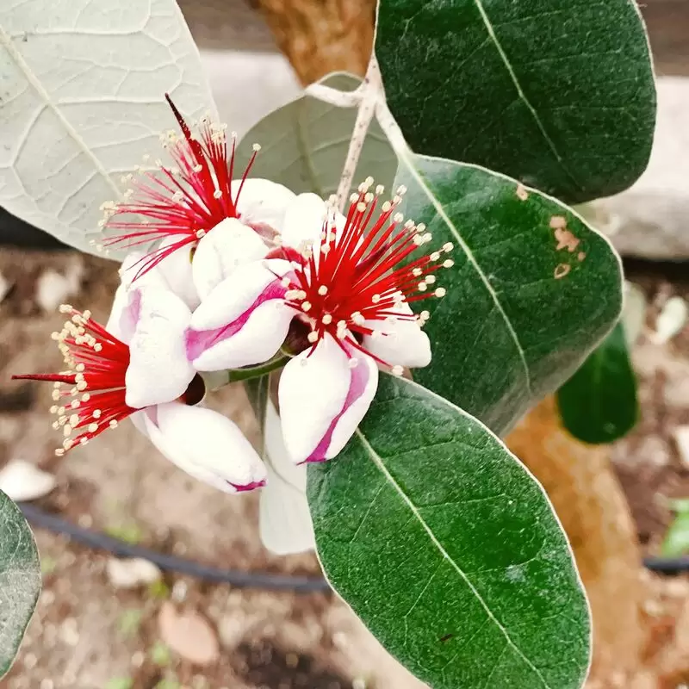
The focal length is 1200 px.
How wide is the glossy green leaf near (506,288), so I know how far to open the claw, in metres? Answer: 0.040 m
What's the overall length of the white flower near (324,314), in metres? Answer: 0.040 m
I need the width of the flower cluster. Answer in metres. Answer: 0.066 m
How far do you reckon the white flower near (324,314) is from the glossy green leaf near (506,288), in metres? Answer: 0.035 m
